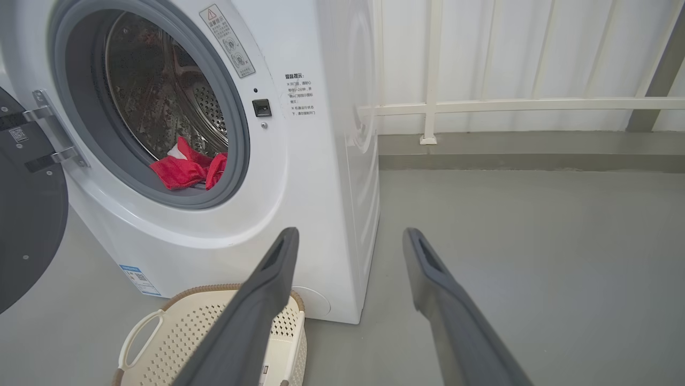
<question>Should the operator aim the camera further right or left to push the basket at x=193, y=309 out of the frame sooner?</question>
<answer>right</answer>
<question>Should a planner that only sees the right half of the picture be able to grasp the basket at x=193, y=309?</question>
<answer>no</answer>
